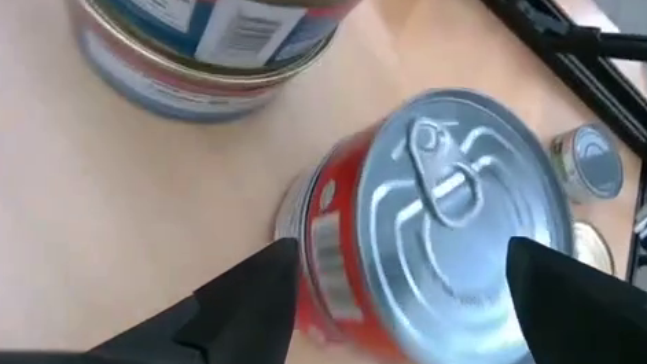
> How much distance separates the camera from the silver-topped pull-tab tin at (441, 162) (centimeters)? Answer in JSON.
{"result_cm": 12.4}
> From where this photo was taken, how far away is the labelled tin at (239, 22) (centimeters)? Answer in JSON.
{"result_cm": 10.2}
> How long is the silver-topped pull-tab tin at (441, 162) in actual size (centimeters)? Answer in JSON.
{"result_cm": 3.1}
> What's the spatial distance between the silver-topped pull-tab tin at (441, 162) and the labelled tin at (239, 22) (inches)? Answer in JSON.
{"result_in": 2.5}
